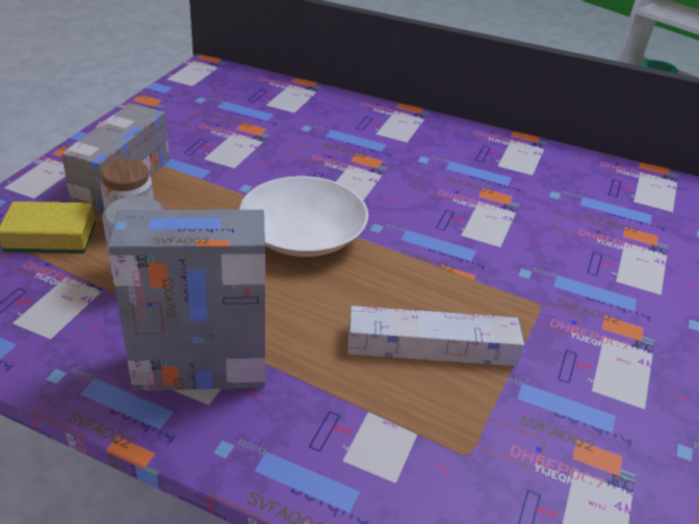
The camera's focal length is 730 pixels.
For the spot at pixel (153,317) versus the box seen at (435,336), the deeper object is the box seen at (435,336).
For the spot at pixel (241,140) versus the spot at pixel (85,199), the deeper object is the spot at pixel (241,140).
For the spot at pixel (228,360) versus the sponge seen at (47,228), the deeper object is the sponge seen at (47,228).
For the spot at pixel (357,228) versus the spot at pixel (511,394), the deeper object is the spot at pixel (357,228).
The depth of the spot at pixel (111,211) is 87 cm.
